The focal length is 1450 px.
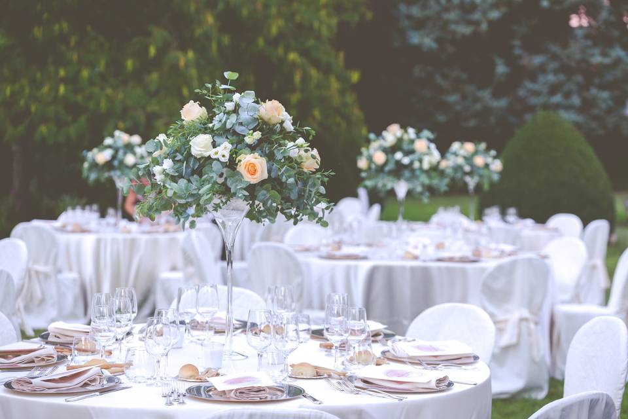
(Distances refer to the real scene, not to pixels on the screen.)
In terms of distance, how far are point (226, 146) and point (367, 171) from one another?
7651 millimetres

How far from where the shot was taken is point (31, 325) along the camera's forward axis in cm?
1366

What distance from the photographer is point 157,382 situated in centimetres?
481

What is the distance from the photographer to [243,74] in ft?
79.9

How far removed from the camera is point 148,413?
14.3ft

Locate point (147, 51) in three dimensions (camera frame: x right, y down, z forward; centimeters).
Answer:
(-247, -235, 2156)

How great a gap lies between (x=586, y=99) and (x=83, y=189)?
17845mm

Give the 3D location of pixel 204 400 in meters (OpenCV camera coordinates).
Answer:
(-0.34, 0.59, 4.52)

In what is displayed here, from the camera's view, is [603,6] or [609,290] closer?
[609,290]

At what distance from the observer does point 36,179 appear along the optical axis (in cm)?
2543

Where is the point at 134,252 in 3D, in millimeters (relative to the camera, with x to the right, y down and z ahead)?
(-1786, 426, 14430)

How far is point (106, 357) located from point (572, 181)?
21.6 meters

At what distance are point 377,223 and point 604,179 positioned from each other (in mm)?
10378

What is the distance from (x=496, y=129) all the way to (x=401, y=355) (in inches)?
1447

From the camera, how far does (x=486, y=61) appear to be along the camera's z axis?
4153 centimetres

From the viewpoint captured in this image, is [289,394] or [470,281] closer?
[289,394]

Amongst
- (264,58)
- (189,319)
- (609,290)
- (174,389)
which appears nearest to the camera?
(174,389)

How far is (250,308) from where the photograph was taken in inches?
292

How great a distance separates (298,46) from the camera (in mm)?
25673

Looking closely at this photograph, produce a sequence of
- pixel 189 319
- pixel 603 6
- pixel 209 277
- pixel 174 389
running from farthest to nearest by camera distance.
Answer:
pixel 603 6 → pixel 209 277 → pixel 189 319 → pixel 174 389

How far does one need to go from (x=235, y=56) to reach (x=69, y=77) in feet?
14.3

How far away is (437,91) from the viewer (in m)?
41.1

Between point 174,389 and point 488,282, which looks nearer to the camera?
point 174,389
